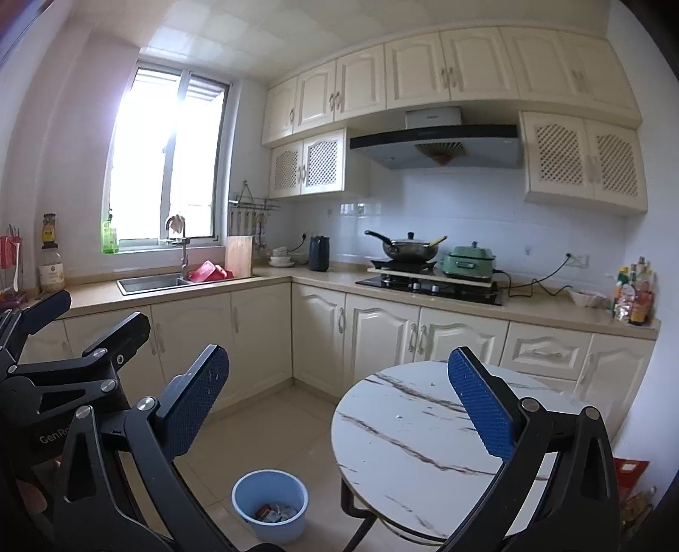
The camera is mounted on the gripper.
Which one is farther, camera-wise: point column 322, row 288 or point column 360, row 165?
point column 360, row 165
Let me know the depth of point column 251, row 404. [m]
1.40 m
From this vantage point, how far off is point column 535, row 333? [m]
0.82 m
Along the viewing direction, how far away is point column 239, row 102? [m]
1.68 m
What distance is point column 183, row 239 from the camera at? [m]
1.41 m
